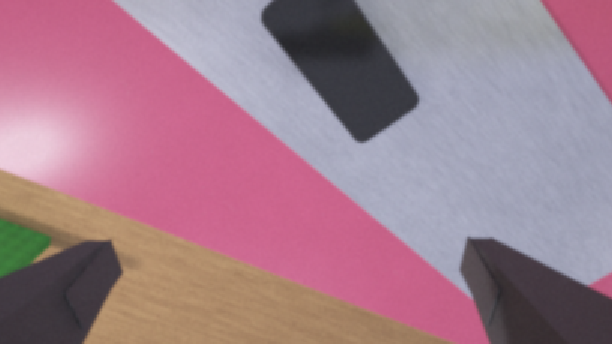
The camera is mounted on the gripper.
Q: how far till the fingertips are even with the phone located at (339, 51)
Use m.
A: It's 0.22 m.
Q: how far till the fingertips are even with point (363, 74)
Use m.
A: It's 0.22 m.
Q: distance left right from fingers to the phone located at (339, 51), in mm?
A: Best guess: 25 mm right.
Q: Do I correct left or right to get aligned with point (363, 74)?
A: right
